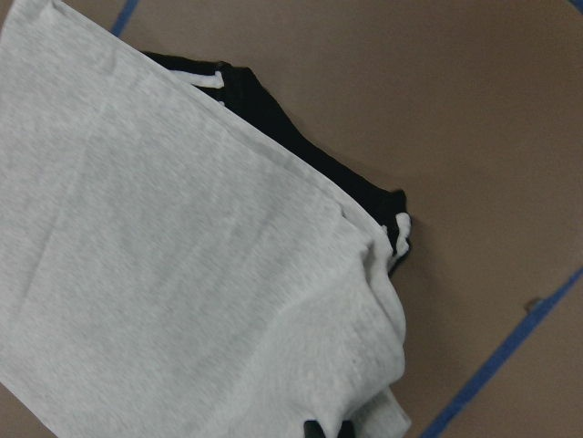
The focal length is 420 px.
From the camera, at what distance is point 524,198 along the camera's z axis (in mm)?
295

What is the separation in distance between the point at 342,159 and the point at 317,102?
0.156 ft

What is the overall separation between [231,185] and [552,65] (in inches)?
9.59

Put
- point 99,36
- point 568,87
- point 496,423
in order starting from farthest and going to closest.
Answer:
point 99,36 > point 496,423 > point 568,87

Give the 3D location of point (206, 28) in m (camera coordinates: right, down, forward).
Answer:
(-0.070, -0.152, 0.339)

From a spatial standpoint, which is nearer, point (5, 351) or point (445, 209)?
point (445, 209)

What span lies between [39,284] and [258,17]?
0.998ft

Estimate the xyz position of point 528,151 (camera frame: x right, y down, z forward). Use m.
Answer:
(0.165, -0.046, 0.294)

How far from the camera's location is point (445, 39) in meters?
0.301

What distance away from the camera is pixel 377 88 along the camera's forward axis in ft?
1.027

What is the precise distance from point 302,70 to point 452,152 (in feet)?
0.419

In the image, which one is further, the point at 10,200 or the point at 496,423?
the point at 10,200

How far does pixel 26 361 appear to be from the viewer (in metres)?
0.395

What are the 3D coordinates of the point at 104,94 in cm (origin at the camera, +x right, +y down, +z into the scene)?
(-16.0, -10.5, 35.8)

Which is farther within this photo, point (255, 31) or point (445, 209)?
point (255, 31)

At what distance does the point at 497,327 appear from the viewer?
0.997 feet

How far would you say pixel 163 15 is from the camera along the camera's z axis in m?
0.347

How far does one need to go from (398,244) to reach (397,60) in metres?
0.134

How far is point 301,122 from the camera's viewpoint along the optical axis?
327 mm

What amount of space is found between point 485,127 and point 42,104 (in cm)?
36.7

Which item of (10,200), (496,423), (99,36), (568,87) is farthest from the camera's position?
(10,200)

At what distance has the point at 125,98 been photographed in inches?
13.93

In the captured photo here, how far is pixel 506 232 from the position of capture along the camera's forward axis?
0.299 meters
